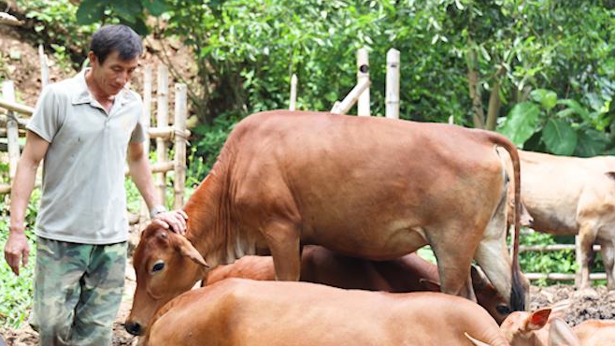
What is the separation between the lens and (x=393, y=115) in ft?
31.5

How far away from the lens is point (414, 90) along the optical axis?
14.8 meters

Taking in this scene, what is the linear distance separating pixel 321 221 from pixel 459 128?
947 mm

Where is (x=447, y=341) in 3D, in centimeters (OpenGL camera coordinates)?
(59, -71, -467)

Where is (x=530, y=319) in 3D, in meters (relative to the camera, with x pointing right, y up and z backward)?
(0.99, -0.65, -4.95)

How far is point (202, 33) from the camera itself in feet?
54.8

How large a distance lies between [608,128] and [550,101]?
1.42m

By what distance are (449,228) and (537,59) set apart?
24.2ft

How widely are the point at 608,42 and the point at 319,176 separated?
8004 millimetres

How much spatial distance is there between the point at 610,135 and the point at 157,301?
32.3ft

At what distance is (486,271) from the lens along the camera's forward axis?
6.44 meters

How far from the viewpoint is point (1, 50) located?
15916 mm

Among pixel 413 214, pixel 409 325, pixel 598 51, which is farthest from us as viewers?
pixel 598 51

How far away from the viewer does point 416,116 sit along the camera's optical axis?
15.4 metres

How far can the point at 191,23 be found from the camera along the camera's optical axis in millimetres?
16399

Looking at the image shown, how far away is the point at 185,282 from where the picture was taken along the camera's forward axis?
20.3 feet

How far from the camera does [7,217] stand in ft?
34.2

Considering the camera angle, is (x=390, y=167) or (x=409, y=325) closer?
(x=409, y=325)

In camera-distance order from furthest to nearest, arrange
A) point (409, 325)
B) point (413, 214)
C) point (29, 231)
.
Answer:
point (29, 231), point (413, 214), point (409, 325)

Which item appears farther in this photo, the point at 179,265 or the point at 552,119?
the point at 552,119

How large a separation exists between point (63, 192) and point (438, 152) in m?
2.03

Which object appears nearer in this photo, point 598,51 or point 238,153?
point 238,153

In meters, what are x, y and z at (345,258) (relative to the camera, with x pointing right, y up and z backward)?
(0.22, -0.51, -6.60)
